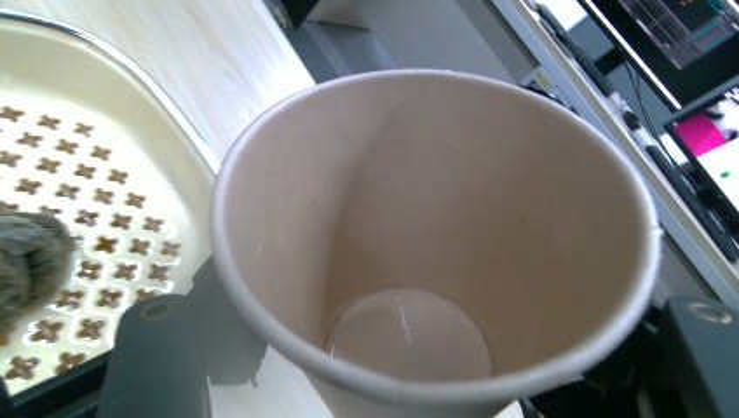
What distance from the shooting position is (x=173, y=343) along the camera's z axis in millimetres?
58

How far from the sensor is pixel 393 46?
1623 millimetres

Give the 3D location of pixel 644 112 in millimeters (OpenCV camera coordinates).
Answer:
(1066, -373, 1456)

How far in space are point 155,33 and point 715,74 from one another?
1.714 m

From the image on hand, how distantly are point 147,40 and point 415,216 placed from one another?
13.22 inches

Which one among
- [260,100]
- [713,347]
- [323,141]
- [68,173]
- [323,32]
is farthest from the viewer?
[323,32]

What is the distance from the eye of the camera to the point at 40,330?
11.8 centimetres

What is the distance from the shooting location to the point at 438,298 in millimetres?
143

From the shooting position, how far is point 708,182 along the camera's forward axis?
1304mm

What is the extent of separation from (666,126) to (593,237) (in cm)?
169.6

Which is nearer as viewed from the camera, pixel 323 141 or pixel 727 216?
pixel 323 141

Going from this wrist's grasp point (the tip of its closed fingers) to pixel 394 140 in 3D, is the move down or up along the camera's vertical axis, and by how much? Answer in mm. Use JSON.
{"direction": "up", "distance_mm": 26}

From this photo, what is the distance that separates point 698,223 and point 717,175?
13.36 inches

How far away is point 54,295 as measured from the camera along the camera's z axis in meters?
0.125

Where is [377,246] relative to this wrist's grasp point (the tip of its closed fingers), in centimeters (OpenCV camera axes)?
(-0.6, 0.7, 2.2)

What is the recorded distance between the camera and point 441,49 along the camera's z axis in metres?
1.485

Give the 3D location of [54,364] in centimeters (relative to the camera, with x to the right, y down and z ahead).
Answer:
(-9.7, 4.8, 11.6)

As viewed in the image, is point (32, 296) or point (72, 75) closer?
point (32, 296)

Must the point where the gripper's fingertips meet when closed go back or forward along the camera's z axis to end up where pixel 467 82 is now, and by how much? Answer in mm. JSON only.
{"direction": "back", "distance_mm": 21}

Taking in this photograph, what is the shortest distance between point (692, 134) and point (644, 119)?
0.558ft

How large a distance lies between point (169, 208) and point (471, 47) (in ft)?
4.797

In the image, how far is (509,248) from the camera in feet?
0.343

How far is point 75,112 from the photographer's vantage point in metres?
0.158

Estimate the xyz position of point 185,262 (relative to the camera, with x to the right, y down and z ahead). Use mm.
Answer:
(-75, 22, 155)

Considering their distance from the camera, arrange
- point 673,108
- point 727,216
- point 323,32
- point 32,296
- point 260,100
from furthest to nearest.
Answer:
1. point 323,32
2. point 673,108
3. point 727,216
4. point 260,100
5. point 32,296

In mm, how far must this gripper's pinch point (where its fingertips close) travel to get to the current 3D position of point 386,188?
14

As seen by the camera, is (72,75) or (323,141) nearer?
(323,141)
